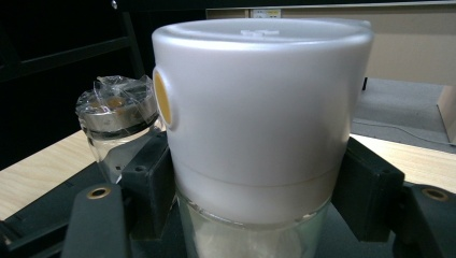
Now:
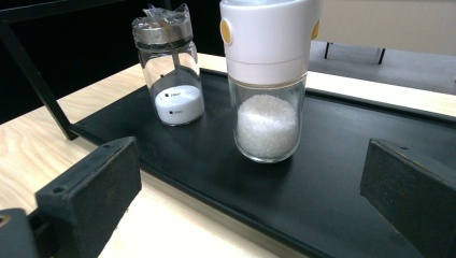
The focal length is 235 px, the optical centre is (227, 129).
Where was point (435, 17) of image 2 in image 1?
[413, 49]
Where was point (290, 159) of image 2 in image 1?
out of view
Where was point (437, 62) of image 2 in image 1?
[417, 87]
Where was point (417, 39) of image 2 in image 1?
[399, 68]
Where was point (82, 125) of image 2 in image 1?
[17, 219]
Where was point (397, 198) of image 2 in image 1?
on the gripper
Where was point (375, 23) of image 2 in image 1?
hidden
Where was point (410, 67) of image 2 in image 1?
[393, 92]
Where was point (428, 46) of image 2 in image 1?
[410, 75]
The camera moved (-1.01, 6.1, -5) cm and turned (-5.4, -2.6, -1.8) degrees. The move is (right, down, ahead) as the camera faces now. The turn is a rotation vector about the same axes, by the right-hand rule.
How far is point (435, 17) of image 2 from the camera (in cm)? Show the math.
Same point in image 1: (413, 49)
Lens distortion: small
Without the rotation = (413, 49) rotated by (5.4, 2.6, 1.8) degrees = (442, 26)
Shift in y = 26 - 17 = 9 px, too small to triangulate
Depth by eye ≈ 109.0 cm
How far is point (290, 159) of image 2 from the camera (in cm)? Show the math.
Same point in image 1: out of view, so can't triangulate
Depth by eye ≈ 21.2 cm
